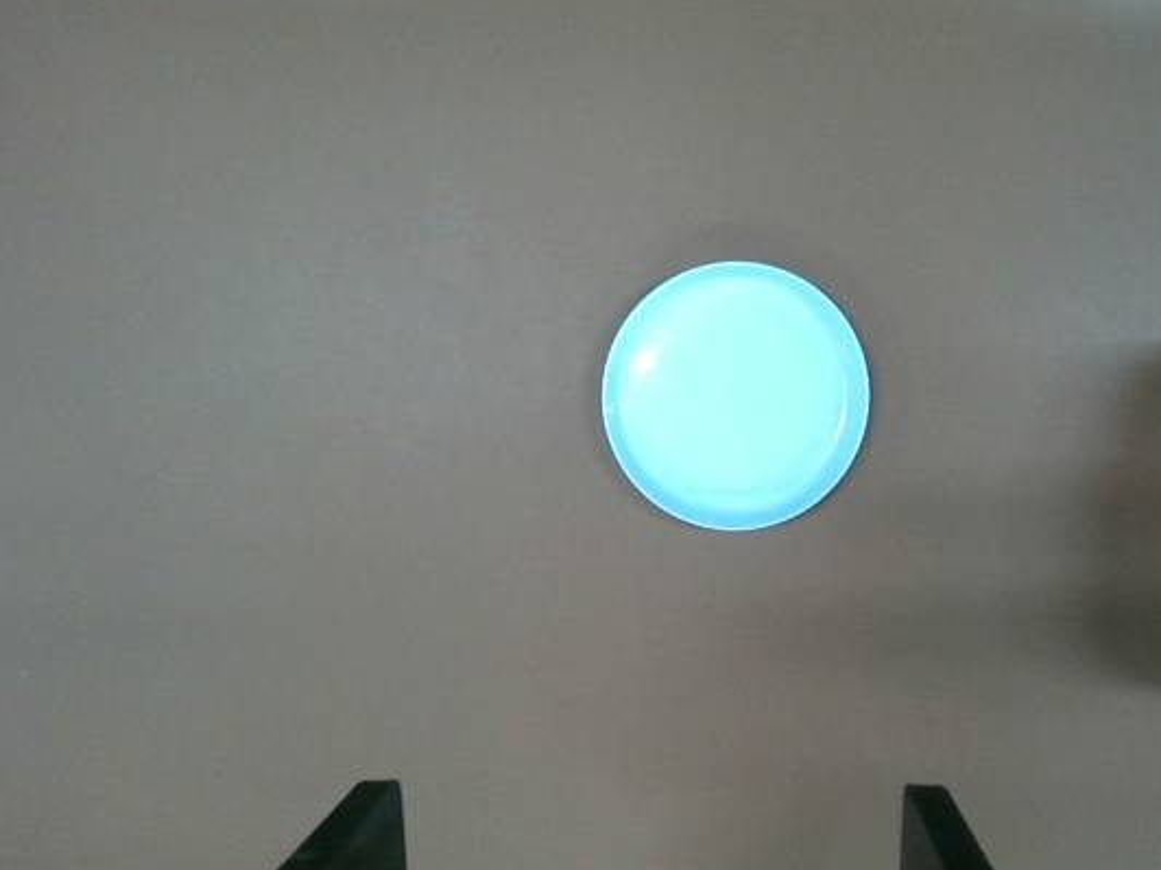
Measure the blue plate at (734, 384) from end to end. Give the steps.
Actual span ≈ 18.6 cm
Endpoints: (641, 490), (831, 300)
Apparent span = √((831 - 641)² + (490 - 300)²) = 269 px
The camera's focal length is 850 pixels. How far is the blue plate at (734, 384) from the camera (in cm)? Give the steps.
Distance from the camera = focal length · actual span / apparent span = 850 · 18.6 / 269 = 58.8 cm
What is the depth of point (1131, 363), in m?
0.602
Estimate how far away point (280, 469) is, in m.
0.614
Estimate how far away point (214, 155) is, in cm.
58.6
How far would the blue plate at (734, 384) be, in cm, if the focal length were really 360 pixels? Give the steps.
Distance from the camera = focal length · actual span / apparent span = 360 · 18.6 / 269 = 24.9 cm
